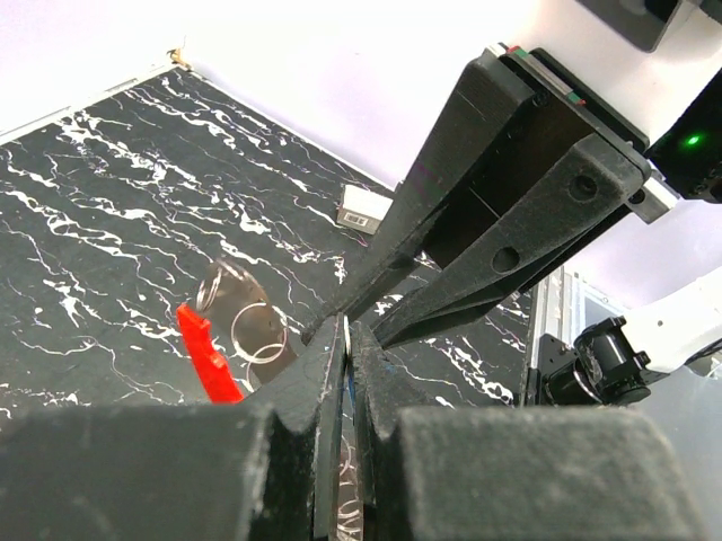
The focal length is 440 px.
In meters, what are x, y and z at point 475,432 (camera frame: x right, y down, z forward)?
(0.009, 0.012, 0.033)

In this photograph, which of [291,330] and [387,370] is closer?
[387,370]

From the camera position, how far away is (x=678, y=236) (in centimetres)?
68.2

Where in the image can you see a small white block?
[363,210]

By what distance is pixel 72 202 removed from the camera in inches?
19.74

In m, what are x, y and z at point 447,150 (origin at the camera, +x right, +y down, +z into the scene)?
(0.032, -0.042, 0.151)

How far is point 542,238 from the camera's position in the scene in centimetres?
14.2

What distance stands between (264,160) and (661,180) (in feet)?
1.978

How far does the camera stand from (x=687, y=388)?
2.246ft

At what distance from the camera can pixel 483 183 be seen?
0.171 m

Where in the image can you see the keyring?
(263, 328)

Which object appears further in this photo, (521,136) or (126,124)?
(126,124)

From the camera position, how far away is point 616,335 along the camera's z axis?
1.584 ft

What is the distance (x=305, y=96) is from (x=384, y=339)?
68.0 cm

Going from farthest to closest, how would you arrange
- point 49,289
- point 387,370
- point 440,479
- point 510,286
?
1. point 49,289
2. point 510,286
3. point 387,370
4. point 440,479

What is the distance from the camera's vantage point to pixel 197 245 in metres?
0.530

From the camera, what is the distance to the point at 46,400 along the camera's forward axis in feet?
1.211

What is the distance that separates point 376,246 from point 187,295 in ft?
1.212

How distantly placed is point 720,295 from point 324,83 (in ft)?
1.989
